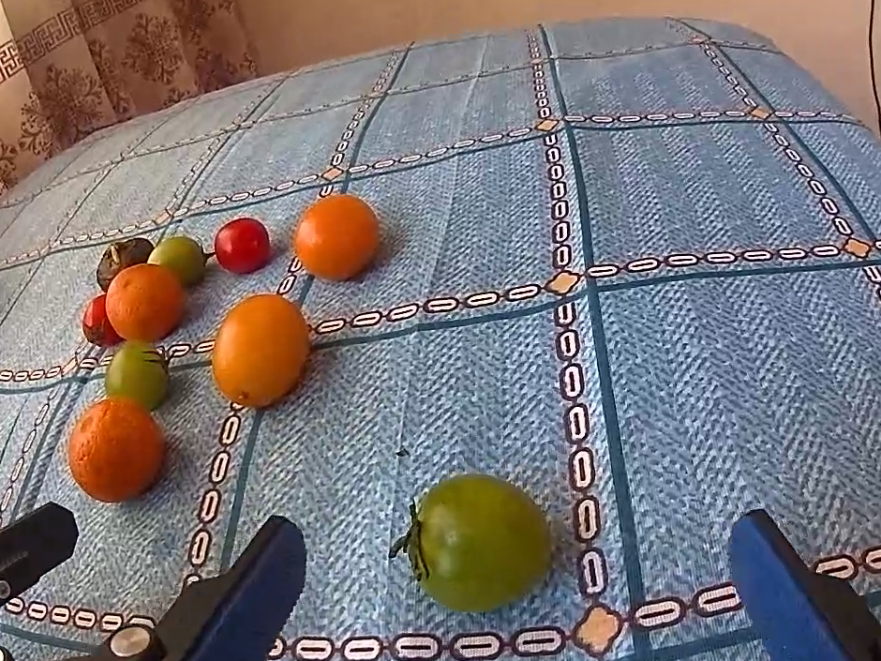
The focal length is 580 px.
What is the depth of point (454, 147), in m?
0.310
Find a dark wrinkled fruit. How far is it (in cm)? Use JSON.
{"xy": [134, 250], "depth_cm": 27.0}
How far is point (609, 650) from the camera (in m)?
0.130
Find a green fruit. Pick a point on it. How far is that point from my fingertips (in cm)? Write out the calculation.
Where the fingertips would meet: at (520, 519), depth ≈ 12.9 cm
Green fruit: at (477, 543), depth ≈ 12.6 cm
Forward = object depth - fingertip depth = 12.6 - 12.9 = -0.3 cm
Right of the fingertips ≈ -1.0 cm
Down from the fingertips ≈ 0.5 cm
Total distance = √(forward² + right² + down²) = √((-0.3)² + (-1.0)² + 0.5²) = 1.2 cm
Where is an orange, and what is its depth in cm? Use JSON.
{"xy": [259, 356], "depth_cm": 18.9}
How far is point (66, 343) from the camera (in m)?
0.254
